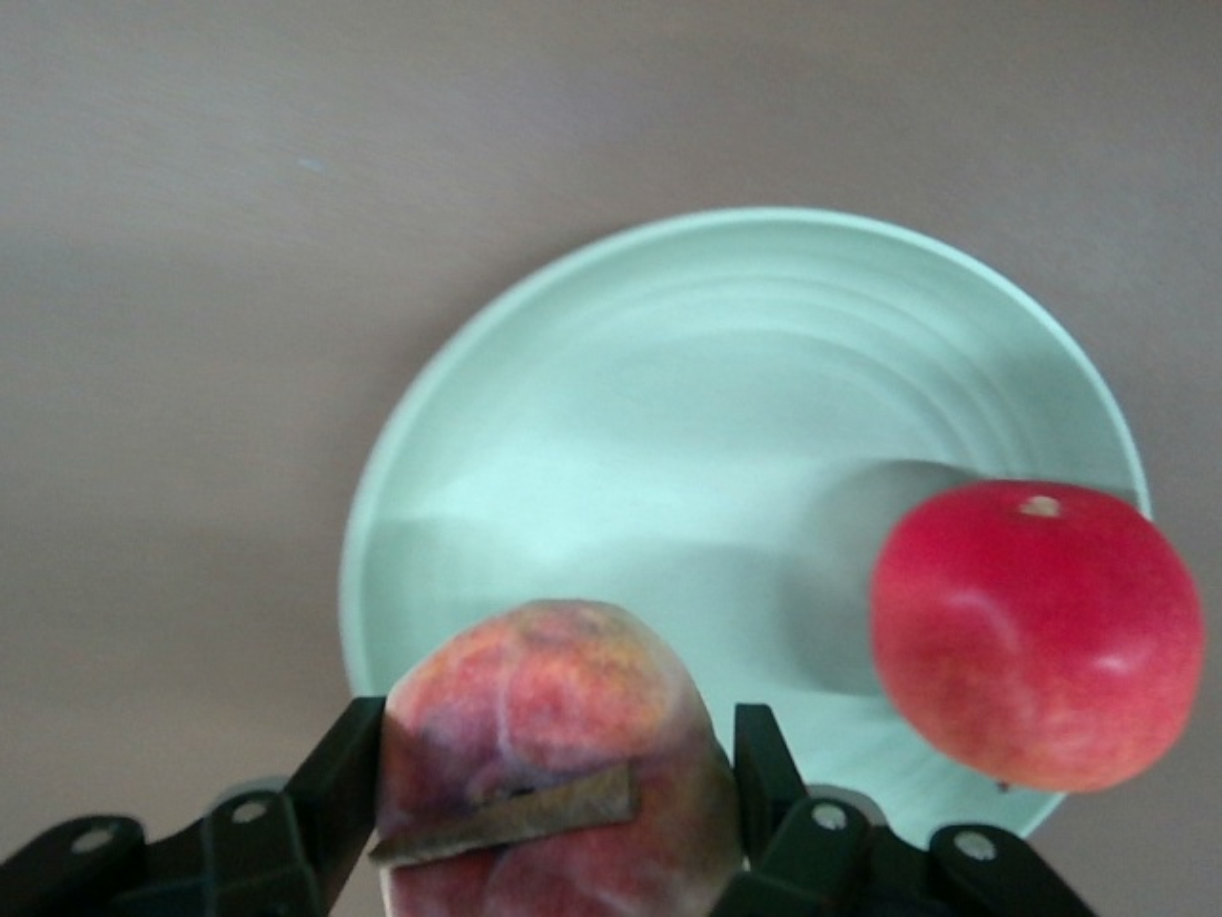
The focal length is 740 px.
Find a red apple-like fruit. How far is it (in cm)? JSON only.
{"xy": [554, 692], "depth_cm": 12.9}
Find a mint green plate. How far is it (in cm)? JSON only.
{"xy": [684, 428], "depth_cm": 21.5}
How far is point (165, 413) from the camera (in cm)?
21.4
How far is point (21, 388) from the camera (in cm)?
21.1
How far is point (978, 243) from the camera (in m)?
0.21
